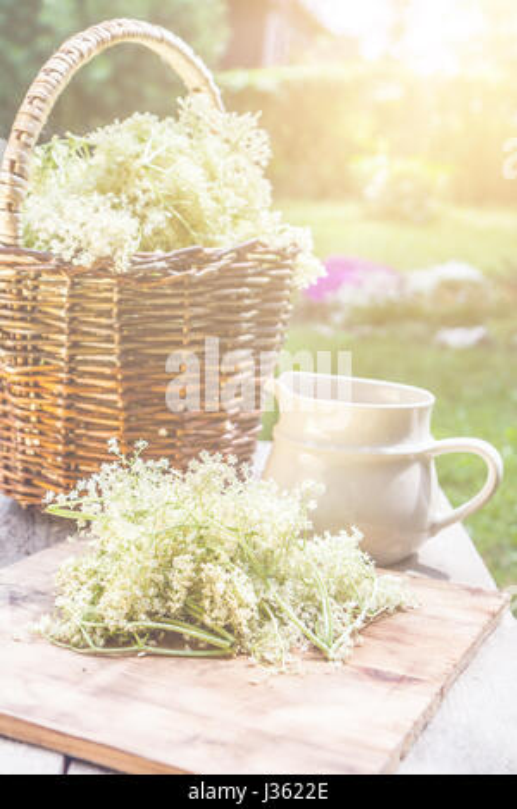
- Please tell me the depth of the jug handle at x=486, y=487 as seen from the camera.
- 91.8 cm
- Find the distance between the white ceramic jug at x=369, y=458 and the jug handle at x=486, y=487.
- 9.0 cm
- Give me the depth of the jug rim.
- 98.3 cm
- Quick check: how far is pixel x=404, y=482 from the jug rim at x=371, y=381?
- 10.8 cm
